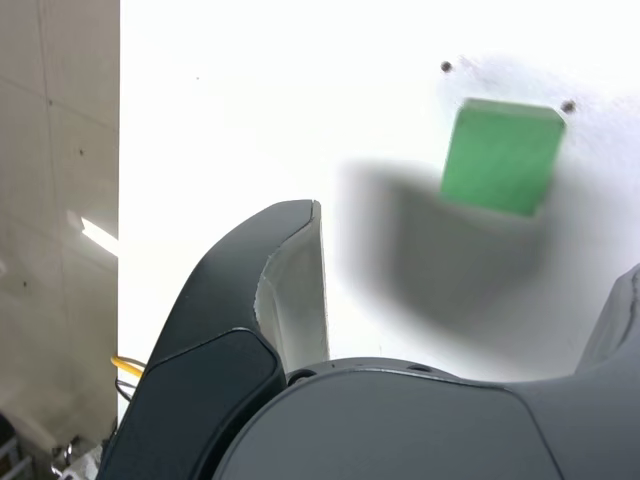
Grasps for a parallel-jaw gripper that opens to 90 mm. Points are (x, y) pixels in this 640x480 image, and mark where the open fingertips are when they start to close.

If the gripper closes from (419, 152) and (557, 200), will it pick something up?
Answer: Yes

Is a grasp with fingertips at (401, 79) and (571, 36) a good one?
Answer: No

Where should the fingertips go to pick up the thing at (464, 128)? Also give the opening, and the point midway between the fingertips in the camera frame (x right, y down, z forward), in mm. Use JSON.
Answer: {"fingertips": [[428, 141], [571, 158]], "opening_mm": 64, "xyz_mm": [86, -44, 187]}

